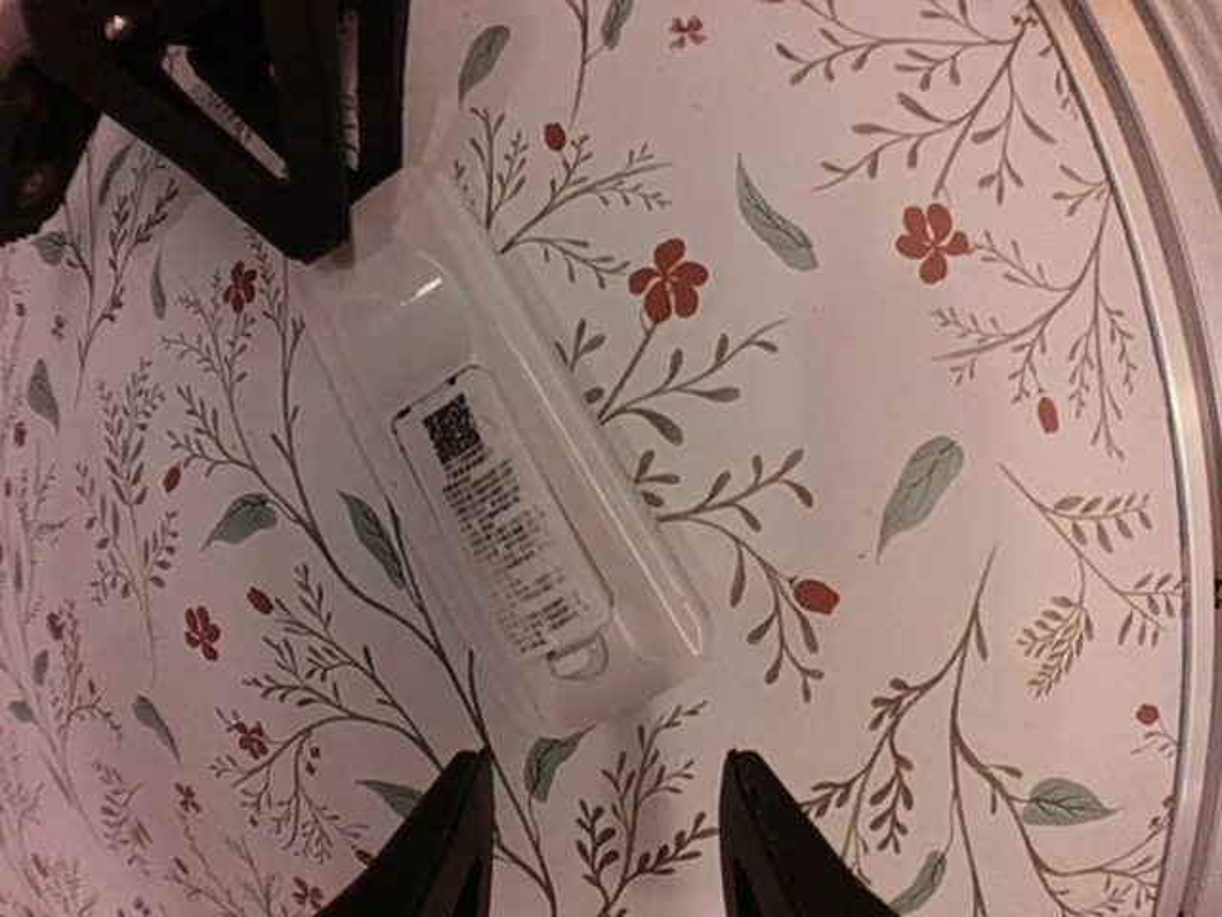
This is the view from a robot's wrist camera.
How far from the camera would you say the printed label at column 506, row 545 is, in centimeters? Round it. Roughly 12 cm.
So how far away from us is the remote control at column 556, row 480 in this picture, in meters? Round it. Somewhere near 0.13 m.
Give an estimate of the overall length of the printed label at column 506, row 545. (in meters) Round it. 0.06 m.
